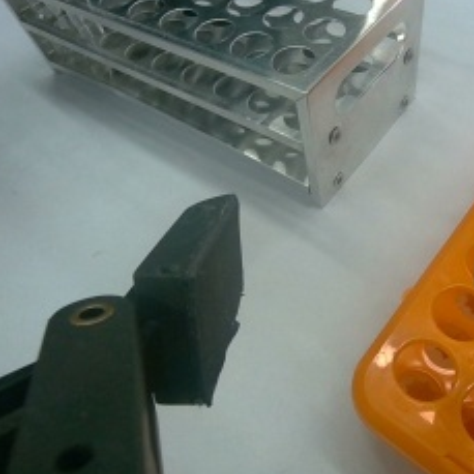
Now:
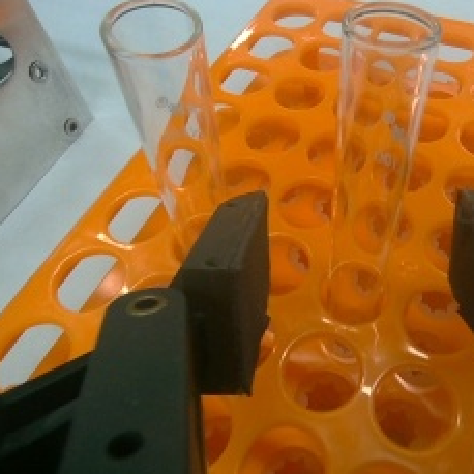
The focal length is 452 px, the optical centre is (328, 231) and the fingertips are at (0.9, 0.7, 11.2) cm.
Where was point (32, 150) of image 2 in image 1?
[384, 116]
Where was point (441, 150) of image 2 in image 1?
out of view
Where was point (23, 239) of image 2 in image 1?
[374, 184]
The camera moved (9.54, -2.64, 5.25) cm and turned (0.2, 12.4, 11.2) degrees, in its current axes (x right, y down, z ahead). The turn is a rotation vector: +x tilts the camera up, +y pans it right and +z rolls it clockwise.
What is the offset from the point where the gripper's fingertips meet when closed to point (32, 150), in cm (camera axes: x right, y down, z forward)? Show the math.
Same point in image 1: (384, 116)
Lens distortion: small
With the camera's turn undone = (384, 116) rotated by (-0.2, -12.4, -11.2) degrees = (263, 118)
Parallax in x = 263 - 32 = 231 px
Pixels from centre = 263 - 328 = -65 px
Depth = (focal length * move right - pixels from centre * move ahead) / parallax = (452 * 9.54 - (-65) * 5.25) / 231 = (4312.08 - (-341.25)) / 231 = 4653.33 / 231 = 20.1 cm
Right of the camera ≈ -13.3 cm
Down from the camera ≈ -3.7 cm
Offset = (right, down, depth) - fingertips = (-13.3, -3.7, 20.1) - (0.9, 0.7, 11.2) = (-14.2, -4.4, 8.9) cm
Between the fingers? no
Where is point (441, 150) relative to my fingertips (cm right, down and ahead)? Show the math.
Same point in image 1: out of view, so can't triangulate
Estimated depth ≈ 14.5 cm
Right of the camera = (x - centre x) * depth / focal length = (441 - 328) * 14.5 / 452 = 3.6 cm
Down from the camera = (y - centre y) * depth / focal length = (150 - 231) * 14.5 / 452 = -2.6 cm
Offset = (right, down, depth) - fingertips = (3.6, -2.6, 14.5) - (0.9, 0.7, 11.2) = (2.7, -3.3, 3.3) cm
Between the fingers? no
